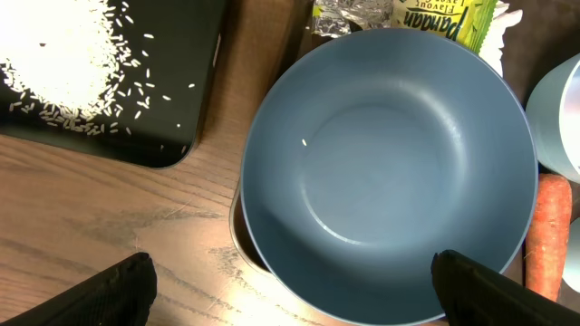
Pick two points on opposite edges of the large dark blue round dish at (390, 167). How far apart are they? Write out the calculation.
Actual size ≈ 20.0 cm
Opposite edges: (242, 177), (536, 177)
Size in pixels = 536 - 242 = 294 px
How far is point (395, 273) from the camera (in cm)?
23.5
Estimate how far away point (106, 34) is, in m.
0.23
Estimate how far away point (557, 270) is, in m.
0.23
